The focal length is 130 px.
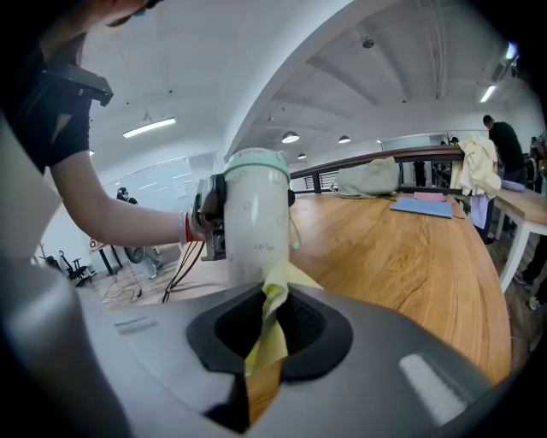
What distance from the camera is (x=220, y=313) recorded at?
0.061m

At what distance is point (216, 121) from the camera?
3113 millimetres

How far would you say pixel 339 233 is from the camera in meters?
0.317

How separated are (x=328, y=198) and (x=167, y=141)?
167.90 inches

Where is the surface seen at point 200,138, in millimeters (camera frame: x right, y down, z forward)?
(-2093, -2349, 3070)

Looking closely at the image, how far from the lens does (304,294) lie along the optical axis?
83mm

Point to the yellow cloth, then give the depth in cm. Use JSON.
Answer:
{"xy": [274, 299], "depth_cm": 9.4}

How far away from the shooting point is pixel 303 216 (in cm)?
52.8

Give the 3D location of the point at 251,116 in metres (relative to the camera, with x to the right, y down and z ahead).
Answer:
(-0.350, -1.678, 1.766)

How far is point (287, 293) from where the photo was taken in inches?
3.61

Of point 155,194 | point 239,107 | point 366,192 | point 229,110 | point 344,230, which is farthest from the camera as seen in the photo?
point 155,194

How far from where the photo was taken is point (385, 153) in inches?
22.27

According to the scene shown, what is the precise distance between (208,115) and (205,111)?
8.68 inches

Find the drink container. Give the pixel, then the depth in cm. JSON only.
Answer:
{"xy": [255, 223], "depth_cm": 11.6}

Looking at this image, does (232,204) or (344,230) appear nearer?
(232,204)

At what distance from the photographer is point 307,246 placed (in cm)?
29.6

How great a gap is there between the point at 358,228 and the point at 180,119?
4493mm

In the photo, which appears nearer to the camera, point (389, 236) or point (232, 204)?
point (232, 204)

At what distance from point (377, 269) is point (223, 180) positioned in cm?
24.8
